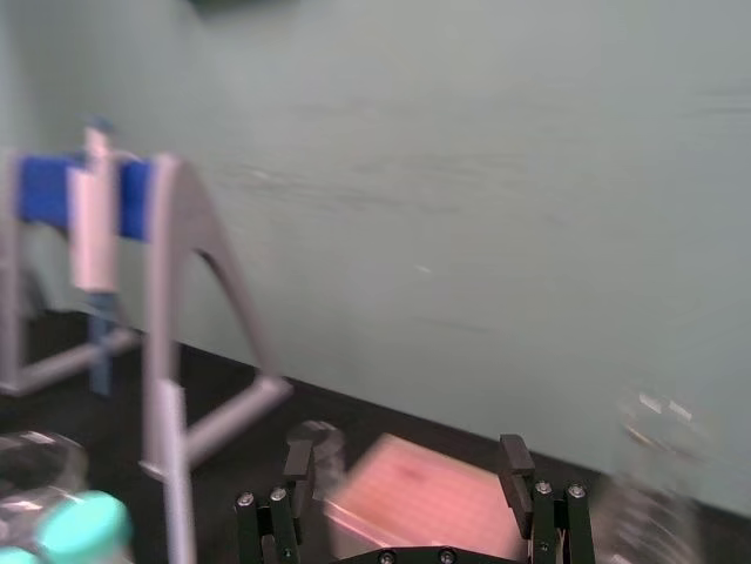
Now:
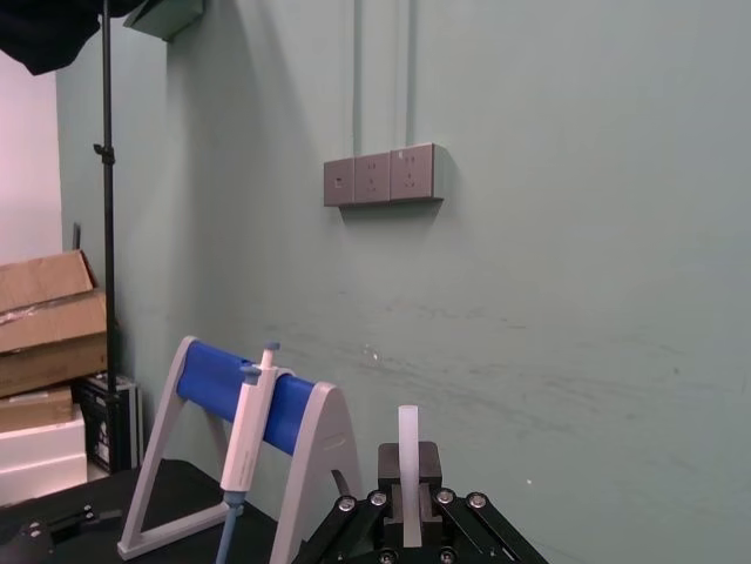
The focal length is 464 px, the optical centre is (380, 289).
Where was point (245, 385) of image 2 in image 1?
[81, 176]
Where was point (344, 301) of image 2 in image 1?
[214, 118]
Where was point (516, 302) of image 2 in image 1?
[392, 84]
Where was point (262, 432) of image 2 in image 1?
[114, 228]
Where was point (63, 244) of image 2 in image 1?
out of view
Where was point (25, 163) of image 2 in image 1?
out of view
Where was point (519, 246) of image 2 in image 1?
[388, 16]
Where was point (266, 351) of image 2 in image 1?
[96, 133]
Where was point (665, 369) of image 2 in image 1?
[535, 129]
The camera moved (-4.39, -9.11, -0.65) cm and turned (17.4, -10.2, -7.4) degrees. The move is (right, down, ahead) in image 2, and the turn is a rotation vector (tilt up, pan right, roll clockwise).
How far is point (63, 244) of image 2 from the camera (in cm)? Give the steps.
In image 1: out of view, so can't triangulate
Depth ≈ 227.2 cm
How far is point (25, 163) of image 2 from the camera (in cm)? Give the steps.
In image 1: out of view, so can't triangulate
Depth ≈ 214.9 cm
